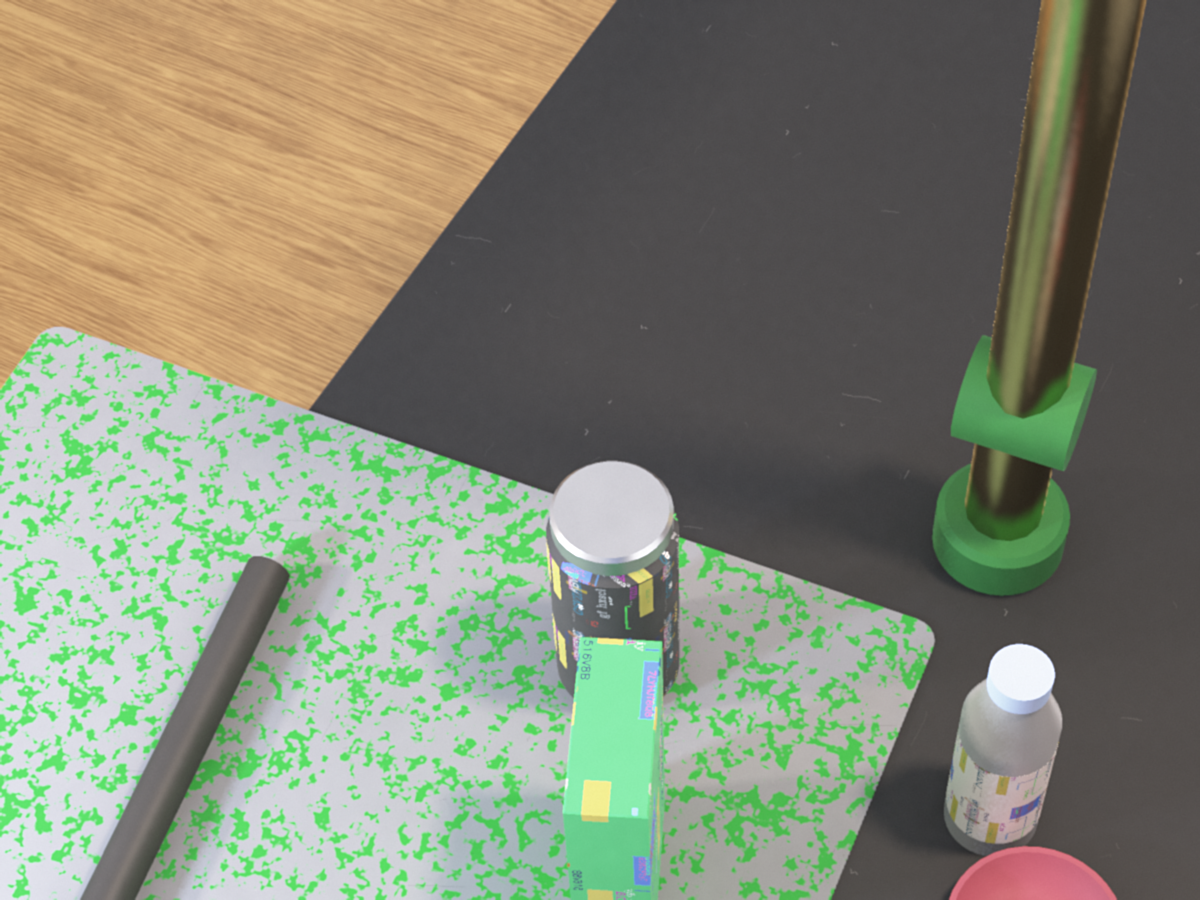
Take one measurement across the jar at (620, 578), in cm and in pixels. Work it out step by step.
Actual span ≈ 6.3 cm
Edge pixels: (550, 579), (678, 578)
Span in pixels = √((678 − 550)² + (579 − 578)²) = 128 px
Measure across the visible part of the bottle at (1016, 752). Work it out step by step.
Actual span ≈ 4.7 cm
Edge pixels: (957, 739), (1053, 761)
Span in pixels = √((1053 − 957)² + (761 − 739)²) = 98 px
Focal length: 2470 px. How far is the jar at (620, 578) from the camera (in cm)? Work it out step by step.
Distance from the camera = focal length × actual span / span in pixels = 2470 × 6.3 / 128 = 121.6 cm
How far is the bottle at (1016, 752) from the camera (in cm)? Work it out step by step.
Distance from the camera = focal length × actual span / span in pixels = 2470 × 4.7 / 98 = 118.5 cm
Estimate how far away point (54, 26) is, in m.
2.749
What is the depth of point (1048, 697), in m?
1.156
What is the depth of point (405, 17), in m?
2.742
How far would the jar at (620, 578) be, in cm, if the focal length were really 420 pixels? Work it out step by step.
Distance from the camera = focal length × actual span / span in pixels = 420 × 6.3 / 128 = 20.7 cm
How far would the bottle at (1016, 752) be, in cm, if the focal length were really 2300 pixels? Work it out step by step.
Distance from the camera = focal length × actual span / span in pixels = 2300 × 4.7 / 98 = 110.3 cm
